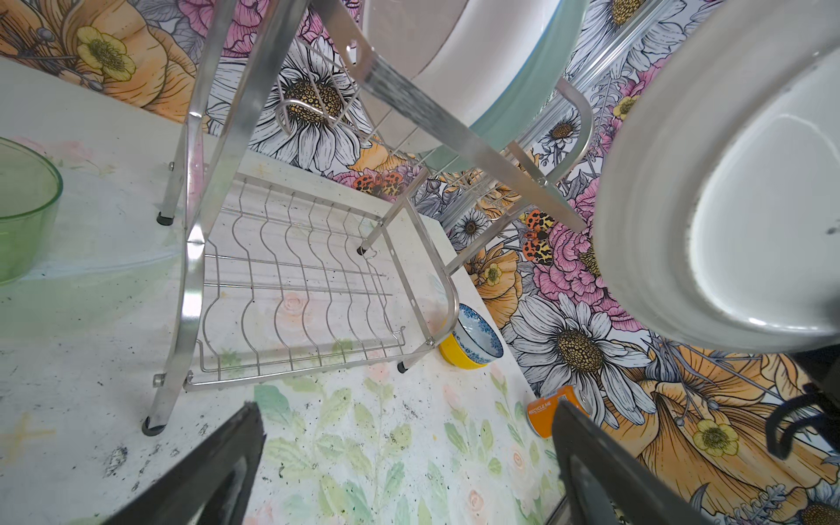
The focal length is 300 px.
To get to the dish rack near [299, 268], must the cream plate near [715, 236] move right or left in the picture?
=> left
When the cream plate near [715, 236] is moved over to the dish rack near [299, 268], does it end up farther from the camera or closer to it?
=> farther
